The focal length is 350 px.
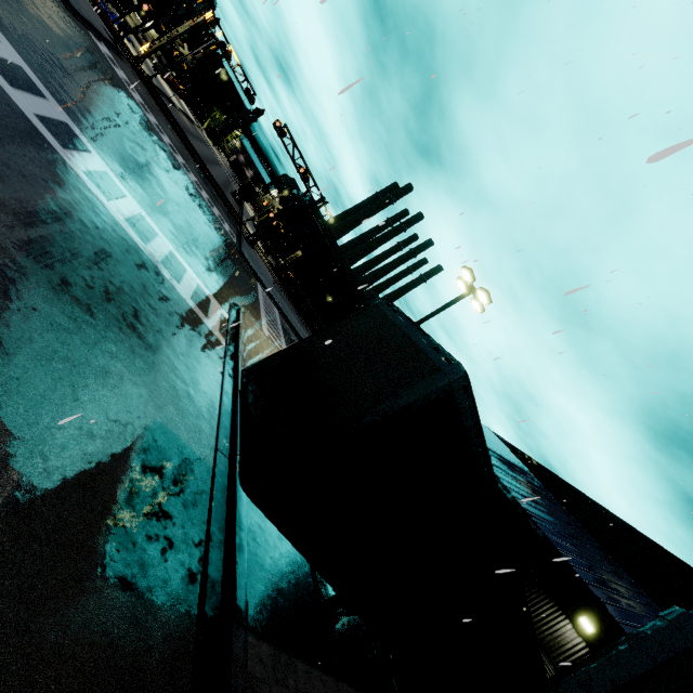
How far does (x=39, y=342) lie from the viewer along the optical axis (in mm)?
4793

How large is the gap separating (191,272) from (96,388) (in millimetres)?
8544

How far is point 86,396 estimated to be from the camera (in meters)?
5.02

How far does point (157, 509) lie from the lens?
5.07 metres

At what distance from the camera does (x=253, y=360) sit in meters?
13.0

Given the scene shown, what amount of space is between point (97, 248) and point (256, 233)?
27654 mm

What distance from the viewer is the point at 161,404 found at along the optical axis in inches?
260

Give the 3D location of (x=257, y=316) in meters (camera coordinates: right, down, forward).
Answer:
(-5.04, -1.68, 19.53)

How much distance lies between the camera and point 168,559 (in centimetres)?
475

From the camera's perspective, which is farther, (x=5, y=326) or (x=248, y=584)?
(x=248, y=584)

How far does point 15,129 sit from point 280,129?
27.9 metres

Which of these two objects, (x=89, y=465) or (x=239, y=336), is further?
(x=239, y=336)

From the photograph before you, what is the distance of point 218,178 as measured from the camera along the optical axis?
48281mm

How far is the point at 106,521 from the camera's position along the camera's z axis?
4227 millimetres

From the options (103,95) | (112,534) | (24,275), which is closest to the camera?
(112,534)

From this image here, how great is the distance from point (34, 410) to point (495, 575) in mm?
7646

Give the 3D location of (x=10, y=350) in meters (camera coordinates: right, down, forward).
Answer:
(-4.19, 0.05, 4.32)

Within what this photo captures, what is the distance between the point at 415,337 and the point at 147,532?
4.50m

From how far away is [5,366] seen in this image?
4148 millimetres

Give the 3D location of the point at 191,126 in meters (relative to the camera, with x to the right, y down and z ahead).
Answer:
(-25.38, -35.99, 56.59)

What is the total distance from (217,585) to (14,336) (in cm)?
446

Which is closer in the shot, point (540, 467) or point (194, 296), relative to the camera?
point (194, 296)

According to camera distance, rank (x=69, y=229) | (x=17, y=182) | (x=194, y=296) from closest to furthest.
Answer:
(x=17, y=182), (x=69, y=229), (x=194, y=296)
